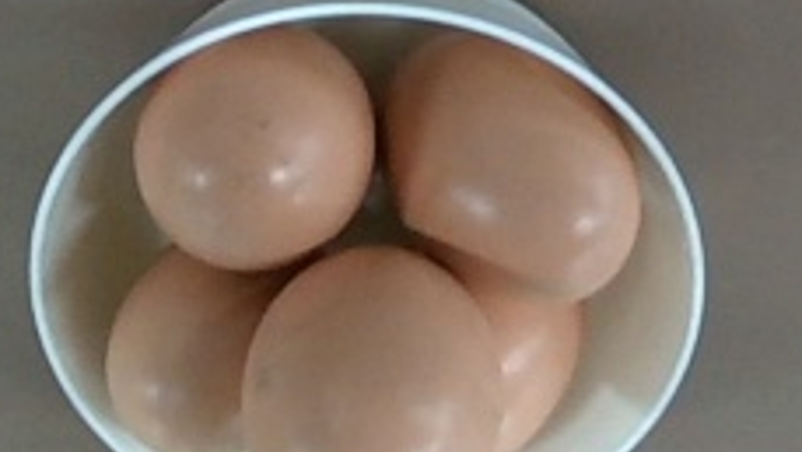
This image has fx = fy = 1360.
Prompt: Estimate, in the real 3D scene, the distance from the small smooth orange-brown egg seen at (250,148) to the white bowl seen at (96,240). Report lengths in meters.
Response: 0.051

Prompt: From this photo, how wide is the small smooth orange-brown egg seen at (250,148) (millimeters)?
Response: 42

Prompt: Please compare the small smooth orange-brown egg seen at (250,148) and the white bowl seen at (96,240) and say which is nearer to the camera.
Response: small smooth orange-brown egg

